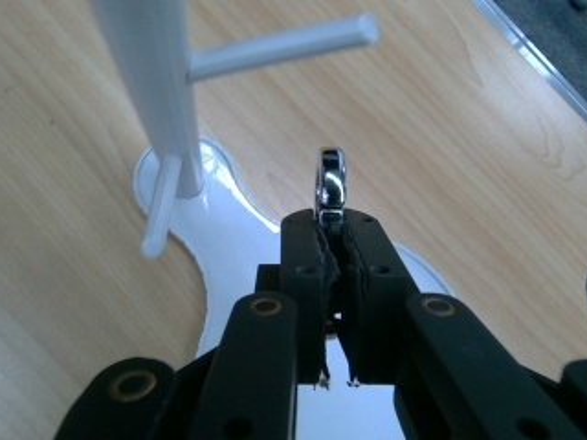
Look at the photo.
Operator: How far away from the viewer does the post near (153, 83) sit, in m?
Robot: 0.112 meters
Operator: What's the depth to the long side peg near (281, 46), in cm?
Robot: 10.0 centimeters
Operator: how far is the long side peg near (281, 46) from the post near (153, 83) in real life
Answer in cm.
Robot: 3.9 centimeters
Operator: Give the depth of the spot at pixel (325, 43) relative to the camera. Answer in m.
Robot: 0.097 meters
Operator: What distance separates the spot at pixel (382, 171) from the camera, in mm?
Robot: 267 millimeters
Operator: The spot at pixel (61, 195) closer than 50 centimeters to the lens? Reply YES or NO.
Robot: YES
